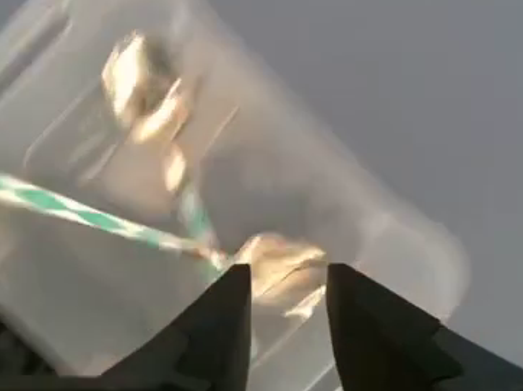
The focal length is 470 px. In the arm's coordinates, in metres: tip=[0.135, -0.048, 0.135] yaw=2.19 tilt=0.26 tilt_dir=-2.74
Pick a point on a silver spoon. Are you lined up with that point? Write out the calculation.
Silver spoon: at (124, 225)
Going straight down, the gripper lands at: (249, 209)
Gap right in the image ≈ -0.067 m
Gap up in the image ≈ -0.008 m
Image right, in the arm's axes = (cos(yaw), sin(yaw)) = (cos(2.19), sin(2.19)) = (-0.580, 0.814)
Image up, in the arm's axes = (-sin(yaw), cos(yaw)) = (-0.814, -0.580)
Move = gap right × image right + gap up × image up = -0.067 × (-0.580, 0.814) + (-0.008) × (-0.814, -0.580) = (0.045, -0.050) m
Target = tip + move = (0.135, -0.048) + (0.045, -0.050) = (0.180, -0.098) m
Distance to move = √(0.045² + (-0.050)²) = 0.067 m
Lined up (within 0.02 m)? 0.067 ≥ 0.02, so no
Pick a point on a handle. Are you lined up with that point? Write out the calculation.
Handle: at (67, 211)
Going straight down, the gripper lands at: (249, 209)
Gap right in the image ≈ -0.098 m
Gap up in the image ≈ 0.001 m
Image right, in the arm's axes = (cos(yaw), sin(yaw)) = (cos(2.19), sin(2.19)) = (-0.580, 0.814)
Image up, in the arm's axes = (-sin(yaw), cos(yaw)) = (-0.814, -0.580)
Move = gap right × image right + gap up × image up = -0.098 × (-0.580, 0.814) + 0.001 × (-0.814, -0.580) = (0.056, -0.080) m
Target = tip + move = (0.135, -0.048) + (0.056, -0.080) = (0.191, -0.128) m
Distance to move = √(0.056² + (-0.080)²) = 0.098 m
Lined up (within 0.02 m)? 0.098 ≥ 0.02, so no
